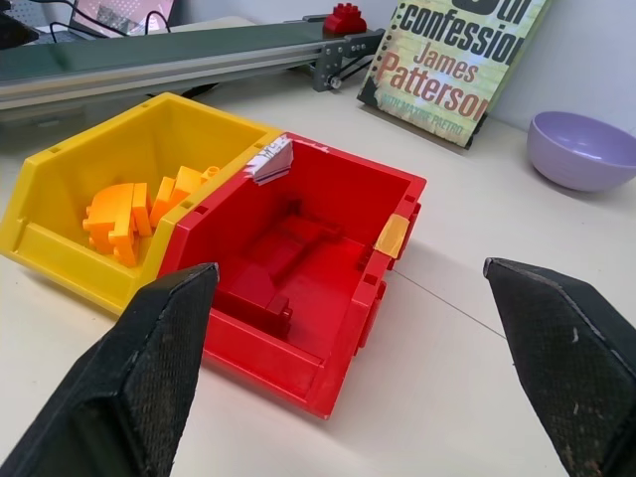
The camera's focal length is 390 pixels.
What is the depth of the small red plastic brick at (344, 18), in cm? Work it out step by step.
Physical size ≈ 5.6 cm
Edge pixels: (327, 18), (362, 18)
Apparent size = 362 - 327 = 35 px
Depth = focal length · physical size / apparent size = 390 · 5.6 / 35 = 62.4 cm
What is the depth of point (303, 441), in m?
0.226
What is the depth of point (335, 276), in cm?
31.5
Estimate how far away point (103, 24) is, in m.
1.015
